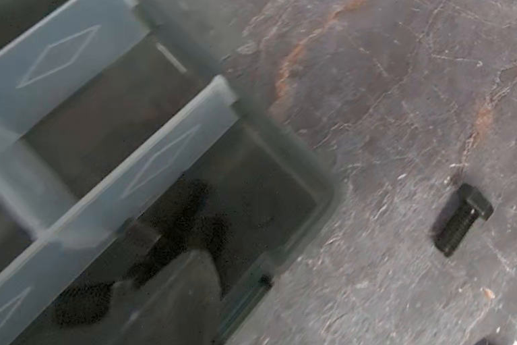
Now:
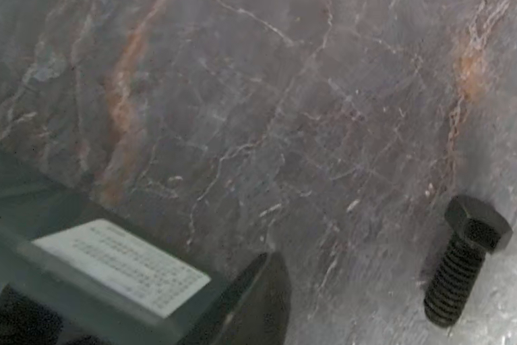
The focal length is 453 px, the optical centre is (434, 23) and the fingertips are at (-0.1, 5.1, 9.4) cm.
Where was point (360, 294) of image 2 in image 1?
[395, 229]
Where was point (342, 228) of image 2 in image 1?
[393, 188]
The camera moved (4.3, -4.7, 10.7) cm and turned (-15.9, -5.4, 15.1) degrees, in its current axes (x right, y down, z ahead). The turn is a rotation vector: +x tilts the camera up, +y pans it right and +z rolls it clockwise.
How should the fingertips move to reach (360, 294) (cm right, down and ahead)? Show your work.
Match in image 1: (395, 229)
Lens distortion: small
With the camera's turn undone = (395, 229) rotated by (15.9, 5.4, -15.1) degrees = (474, 90)
Disparity in y = 90 - 294 = -204 px
Pixels from centre = 90 - 23 = 67 px
Depth = (focal length * move down - pixels from centre * move ahead) / disparity = (453 * (-4.7) - 67 * 10.7) / (-204) = (-2129.1 - 716.9) / (-204) = -2846 / (-204) = 14.0 cm
Right of the camera ~ -2.3 cm
Down from the camera ~ 7.8 cm
Offset = (right, down, depth) - fingertips = (-2.3, 7.8, 14.0) - (-0.1, 5.1, 9.4) = (-2.2, 2.7, 4.6) cm
Between the fingers? no
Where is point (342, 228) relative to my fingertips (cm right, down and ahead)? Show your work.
Match in image 1: (393, 188)
Lens distortion: small
With the camera's turn undone = (393, 188) rotated by (15.9, 5.4, -15.1) degrees = (463, 56)
Disparity in y = 56 - 228 = -172 px
Pixels from centre = 56 - 23 = 33 px
Depth = (focal length * move down - pixels from centre * move ahead) / disparity = (453 * (-4.7) - 33 * 10.7) / (-172) = (-2129.1 - 353.1) / (-172) = -2482.2 / (-172) = 14.4 cm
Right of the camera ~ -2.9 cm
Down from the camera ~ 6.1 cm
Offset = (right, down, depth) - fingertips = (-2.9, 6.1, 14.4) - (-0.1, 5.1, 9.4) = (-2.8, 1.0, 5.0) cm
Between the fingers? no
